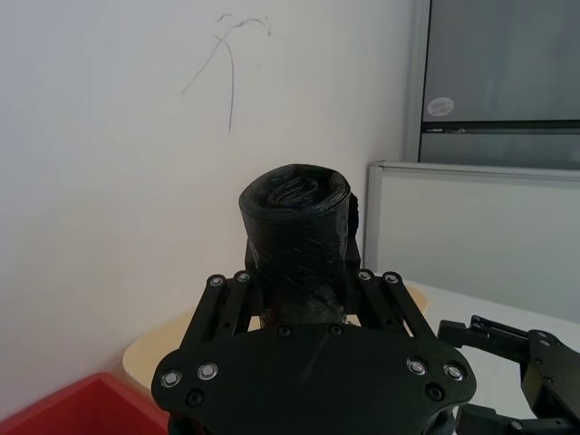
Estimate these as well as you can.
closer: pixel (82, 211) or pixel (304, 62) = Pixel (82, 211).
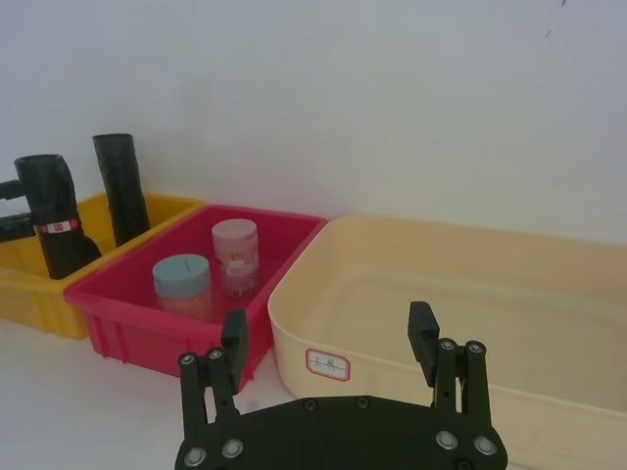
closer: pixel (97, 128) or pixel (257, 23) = Pixel (257, 23).
